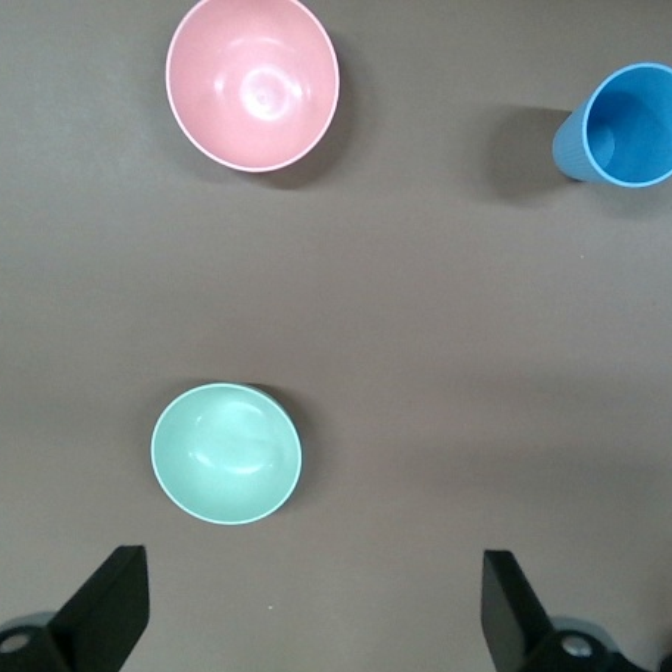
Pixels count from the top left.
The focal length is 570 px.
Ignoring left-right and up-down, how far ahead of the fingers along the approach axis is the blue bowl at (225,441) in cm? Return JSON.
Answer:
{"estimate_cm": 39.2}
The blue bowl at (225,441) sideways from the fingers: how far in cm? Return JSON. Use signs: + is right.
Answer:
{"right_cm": -11.6}
